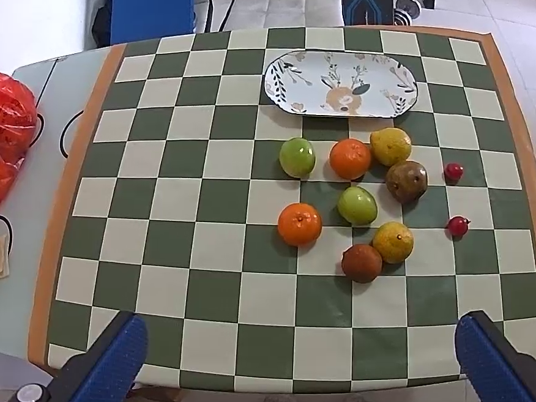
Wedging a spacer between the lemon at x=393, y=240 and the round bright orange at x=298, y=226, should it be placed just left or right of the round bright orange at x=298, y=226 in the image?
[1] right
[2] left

1

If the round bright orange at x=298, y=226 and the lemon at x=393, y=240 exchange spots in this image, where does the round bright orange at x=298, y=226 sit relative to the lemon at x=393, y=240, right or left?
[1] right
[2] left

1

